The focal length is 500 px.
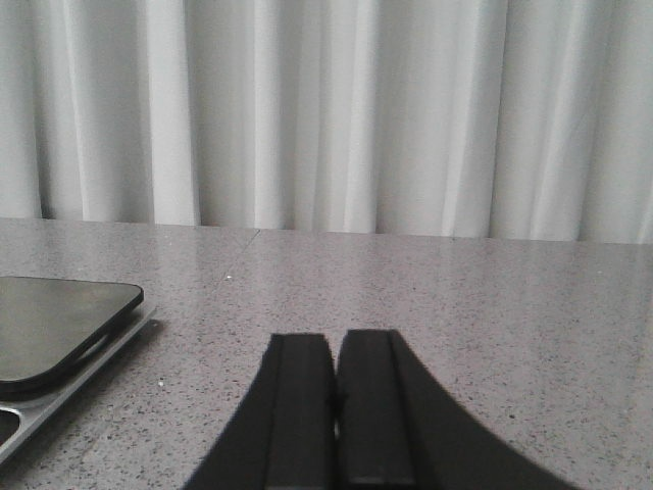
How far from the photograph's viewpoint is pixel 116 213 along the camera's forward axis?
0.765 m

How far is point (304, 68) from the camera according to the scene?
71.3 cm

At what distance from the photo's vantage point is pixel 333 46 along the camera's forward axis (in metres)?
0.699

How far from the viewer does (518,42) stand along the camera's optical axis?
2.165 feet

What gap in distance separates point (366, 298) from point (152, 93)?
0.432 meters

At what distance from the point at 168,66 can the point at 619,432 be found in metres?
0.644

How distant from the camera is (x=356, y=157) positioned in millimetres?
705

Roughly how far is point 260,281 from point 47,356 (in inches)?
9.57

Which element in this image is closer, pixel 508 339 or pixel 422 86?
pixel 508 339

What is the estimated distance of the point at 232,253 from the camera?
61.2cm

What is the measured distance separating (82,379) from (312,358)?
263 millimetres

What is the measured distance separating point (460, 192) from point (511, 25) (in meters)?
0.223

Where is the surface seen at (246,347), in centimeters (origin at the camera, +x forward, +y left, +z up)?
(38.2, 5.8, -8.7)

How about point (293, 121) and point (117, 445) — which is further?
point (293, 121)

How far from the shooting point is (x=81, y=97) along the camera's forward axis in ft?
2.274

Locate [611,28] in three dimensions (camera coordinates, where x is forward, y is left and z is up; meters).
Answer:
(0.646, -0.368, 0.262)

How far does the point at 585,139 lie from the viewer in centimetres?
66.9

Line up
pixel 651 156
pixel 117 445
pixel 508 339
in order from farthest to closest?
pixel 651 156
pixel 508 339
pixel 117 445

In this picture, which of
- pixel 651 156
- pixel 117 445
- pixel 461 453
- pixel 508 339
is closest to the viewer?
pixel 461 453

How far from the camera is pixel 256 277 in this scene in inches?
20.95

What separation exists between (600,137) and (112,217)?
70.5cm

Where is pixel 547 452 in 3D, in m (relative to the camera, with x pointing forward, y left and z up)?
(0.277, -0.122, -0.120)

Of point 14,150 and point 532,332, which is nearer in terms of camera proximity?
point 532,332
